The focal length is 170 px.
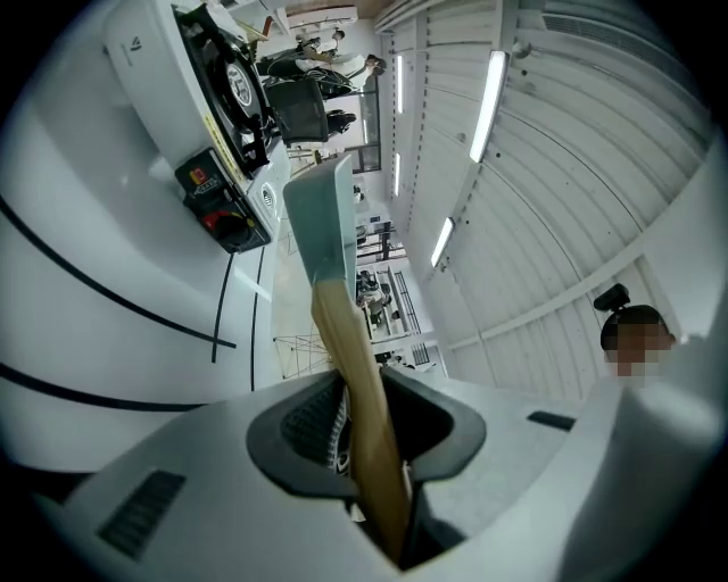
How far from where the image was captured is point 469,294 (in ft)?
9.32

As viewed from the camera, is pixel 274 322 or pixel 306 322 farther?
pixel 306 322

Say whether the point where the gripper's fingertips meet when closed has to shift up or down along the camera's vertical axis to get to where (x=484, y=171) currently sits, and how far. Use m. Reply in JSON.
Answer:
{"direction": "up", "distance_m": 1.602}

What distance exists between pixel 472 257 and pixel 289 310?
2928mm

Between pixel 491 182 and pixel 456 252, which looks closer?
pixel 491 182

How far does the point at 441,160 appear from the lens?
99.76 inches

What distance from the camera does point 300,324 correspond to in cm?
240.0

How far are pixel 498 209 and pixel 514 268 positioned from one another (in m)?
0.78

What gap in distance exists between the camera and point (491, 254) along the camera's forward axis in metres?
2.09

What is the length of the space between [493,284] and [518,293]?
0.47 metres

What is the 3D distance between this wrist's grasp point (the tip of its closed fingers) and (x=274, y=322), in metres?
2.00

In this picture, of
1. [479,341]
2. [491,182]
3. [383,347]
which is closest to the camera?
[491,182]

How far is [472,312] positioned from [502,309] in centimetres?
76.9

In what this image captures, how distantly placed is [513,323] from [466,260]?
4.560 ft

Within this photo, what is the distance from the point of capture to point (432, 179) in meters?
3.04

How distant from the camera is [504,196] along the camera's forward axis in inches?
62.04

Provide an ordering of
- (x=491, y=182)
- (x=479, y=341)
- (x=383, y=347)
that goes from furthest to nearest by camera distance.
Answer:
(x=383, y=347) → (x=479, y=341) → (x=491, y=182)

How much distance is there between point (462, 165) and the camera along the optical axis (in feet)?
6.90

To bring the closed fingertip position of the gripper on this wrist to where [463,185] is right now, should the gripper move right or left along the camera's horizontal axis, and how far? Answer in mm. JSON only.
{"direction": "right", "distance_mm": 1439}

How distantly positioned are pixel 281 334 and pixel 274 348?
0.23 m

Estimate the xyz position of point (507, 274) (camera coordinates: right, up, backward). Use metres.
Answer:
(1.895, 0.170, -1.858)

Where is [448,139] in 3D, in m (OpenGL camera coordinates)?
(1.406, 2.449, -2.125)

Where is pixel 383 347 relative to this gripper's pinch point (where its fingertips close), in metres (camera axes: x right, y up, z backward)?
(0.482, -1.376, -3.835)

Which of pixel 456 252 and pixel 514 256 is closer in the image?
pixel 514 256

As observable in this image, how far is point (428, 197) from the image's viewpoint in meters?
3.46

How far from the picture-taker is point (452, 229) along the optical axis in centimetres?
241.3

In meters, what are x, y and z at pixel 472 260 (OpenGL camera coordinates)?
(1.824, 0.445, -2.567)
